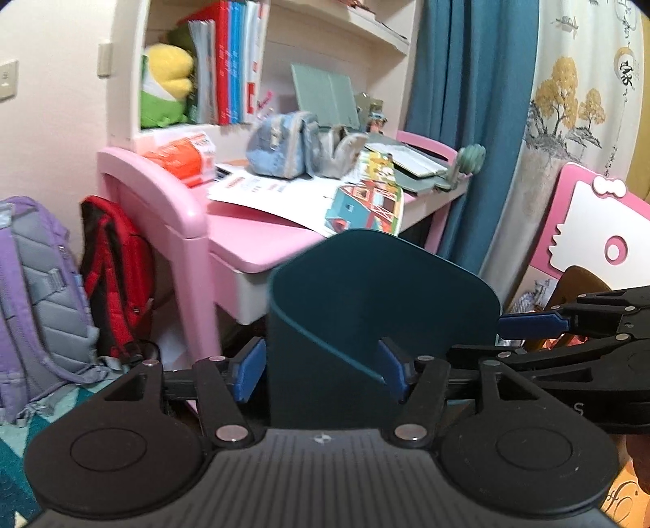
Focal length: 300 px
- Tell me which of point column 151, row 44 and point column 411, row 103 sits nearer to the lens. Return JSON.
- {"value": "point column 151, row 44"}
- What's the distance from my viewpoint to point column 301, row 222 (cm)? Return JSON.
- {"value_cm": 37.1}
- is point column 281, row 66 closer than 150 centimeters to the camera
Return JSON.
- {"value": true}
- Tell me the distance from the viewpoint to point column 569, row 259. Report lengths in cm. Return JSON.
- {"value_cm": 85.0}
